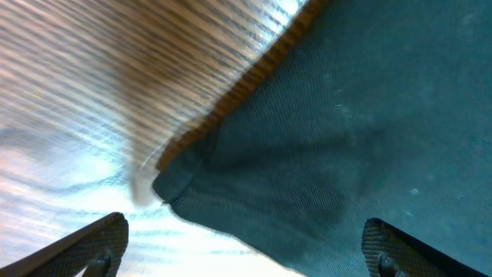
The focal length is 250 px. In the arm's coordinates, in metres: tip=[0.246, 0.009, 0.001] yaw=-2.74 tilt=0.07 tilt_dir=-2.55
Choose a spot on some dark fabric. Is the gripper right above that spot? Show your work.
Dark fabric: at (352, 143)
Where the gripper would land: (242, 202)
Offset right in the picture ≈ 0.044 m
Offset up in the picture ≈ 0.028 m
Picture right, in the arm's axes = (cos(yaw), sin(yaw)) = (cos(-2.74), sin(-2.74)) = (-0.920, -0.391)
Picture up, in the arm's axes = (-sin(yaw), cos(yaw)) = (0.391, -0.920)
Move = offset right * picture right + offset up * picture up = 0.044 * (-0.920, -0.391) + 0.028 * (0.391, -0.920) = (-0.030, -0.043) m
New position = tip + move = (0.246, 0.009) + (-0.030, -0.043) = (0.216, -0.034) m
Length of the move = sqrt((-0.030)^2 + (-0.043)^2) = 0.052 m
Lined up (within 0.02 m)? 0.052 >= 0.02, so no
